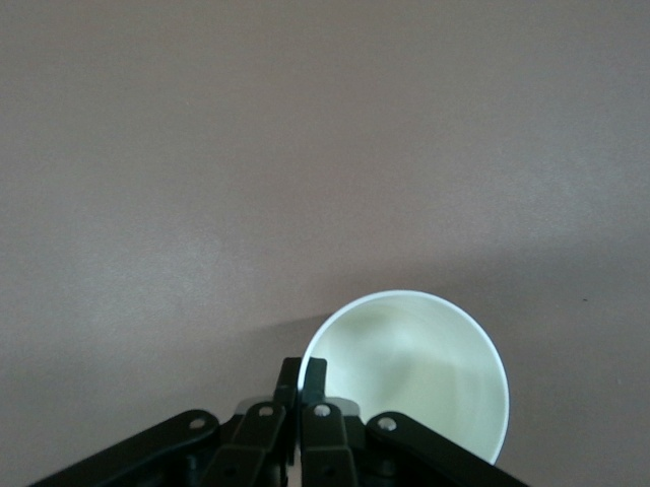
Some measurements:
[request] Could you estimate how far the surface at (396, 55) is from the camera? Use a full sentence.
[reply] From the lens, the surface at (396, 55) is about 23.9 centimetres away.
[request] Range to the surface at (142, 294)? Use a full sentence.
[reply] The surface at (142, 294) is at a depth of 22.4 centimetres.
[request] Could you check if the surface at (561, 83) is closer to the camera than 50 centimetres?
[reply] Yes
